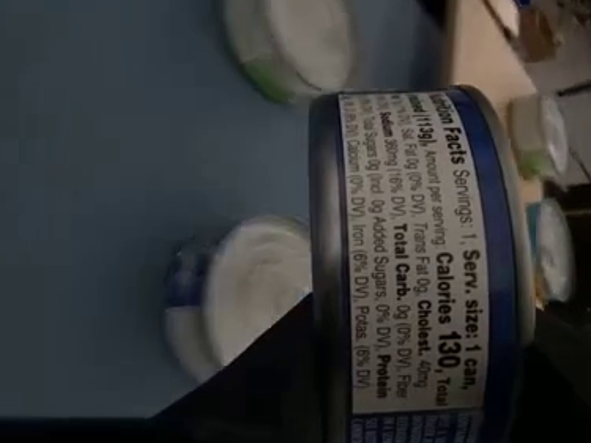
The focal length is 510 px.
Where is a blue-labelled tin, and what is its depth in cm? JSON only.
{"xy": [421, 278], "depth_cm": 8.0}
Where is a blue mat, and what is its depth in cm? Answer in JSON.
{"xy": [16, 174], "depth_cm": 18.4}
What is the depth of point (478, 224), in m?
0.082
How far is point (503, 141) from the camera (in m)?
0.089
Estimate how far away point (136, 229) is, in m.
0.218
